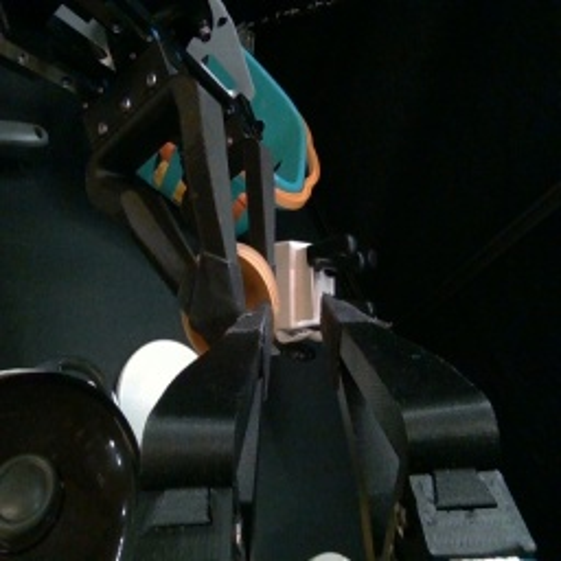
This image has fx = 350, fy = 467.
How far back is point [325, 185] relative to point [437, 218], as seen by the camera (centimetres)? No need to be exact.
19
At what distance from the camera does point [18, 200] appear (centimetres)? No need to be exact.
36
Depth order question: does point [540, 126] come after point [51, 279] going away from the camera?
yes
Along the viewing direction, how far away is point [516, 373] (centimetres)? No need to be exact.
65
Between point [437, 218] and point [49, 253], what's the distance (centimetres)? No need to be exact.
69
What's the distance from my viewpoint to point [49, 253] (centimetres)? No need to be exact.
36
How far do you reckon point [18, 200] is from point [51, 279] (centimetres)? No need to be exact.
8
